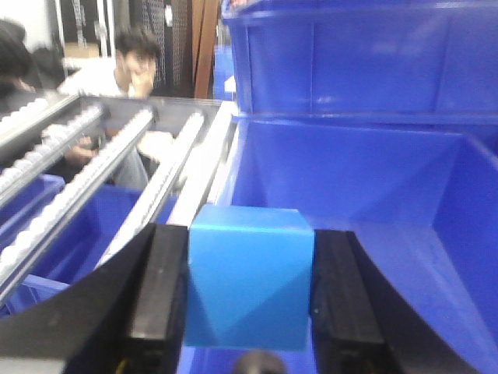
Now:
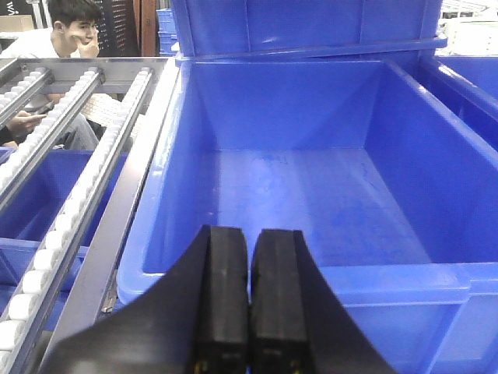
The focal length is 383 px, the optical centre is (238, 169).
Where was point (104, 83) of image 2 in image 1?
[158, 123]
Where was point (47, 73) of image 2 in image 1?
[103, 110]
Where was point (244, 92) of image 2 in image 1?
[302, 155]
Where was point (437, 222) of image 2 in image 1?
out of view
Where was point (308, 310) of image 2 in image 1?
on the gripper
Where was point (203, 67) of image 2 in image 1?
[261, 125]
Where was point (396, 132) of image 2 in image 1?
[477, 220]
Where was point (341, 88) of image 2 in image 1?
[411, 159]
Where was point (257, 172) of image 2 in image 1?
hidden
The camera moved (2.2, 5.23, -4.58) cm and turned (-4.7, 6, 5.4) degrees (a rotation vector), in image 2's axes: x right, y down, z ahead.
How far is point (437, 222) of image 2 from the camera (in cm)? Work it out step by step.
Same point in image 1: out of view, so can't triangulate
Estimated depth ≈ 47.5 cm
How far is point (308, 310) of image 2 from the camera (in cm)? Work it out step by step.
Same point in image 1: it moves with the camera, so can't triangulate
Estimated depth ≈ 8.2 cm
